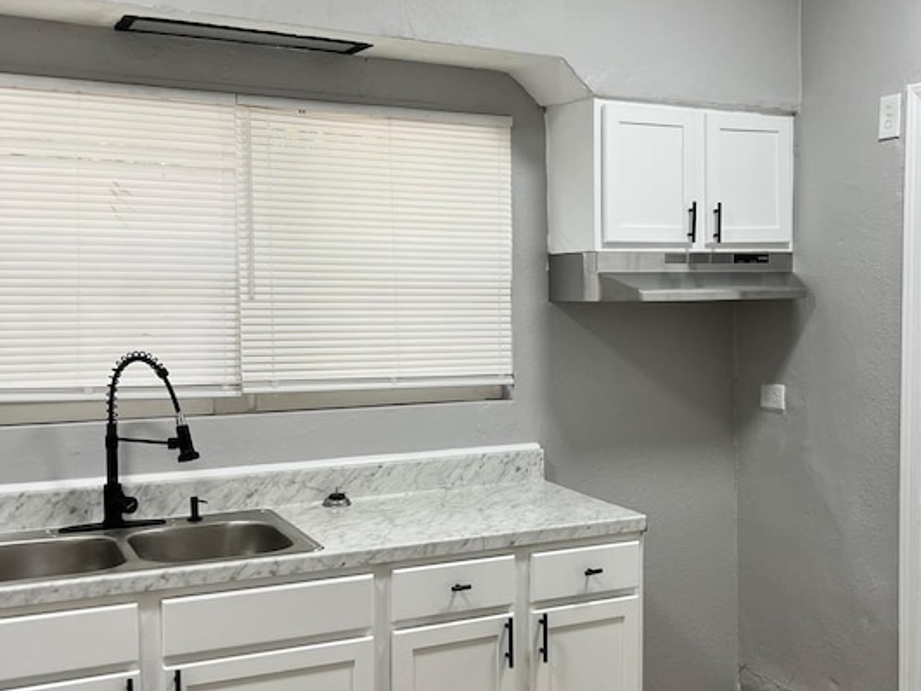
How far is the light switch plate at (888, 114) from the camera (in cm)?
331.8
